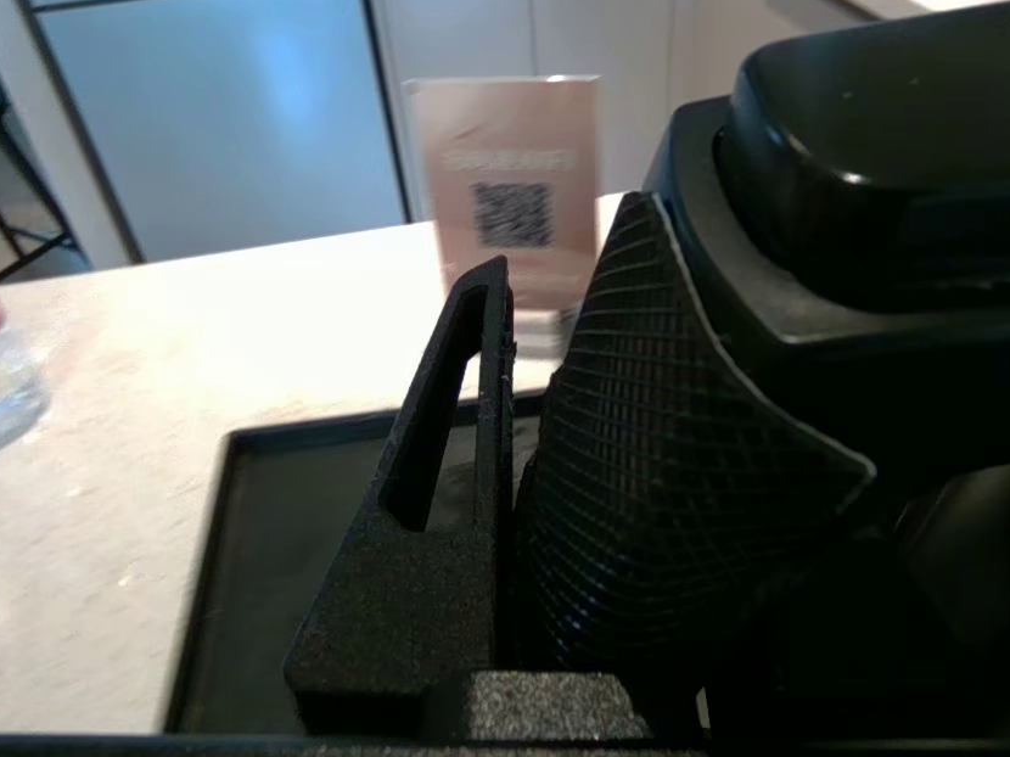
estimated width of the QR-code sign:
4.4 centimeters
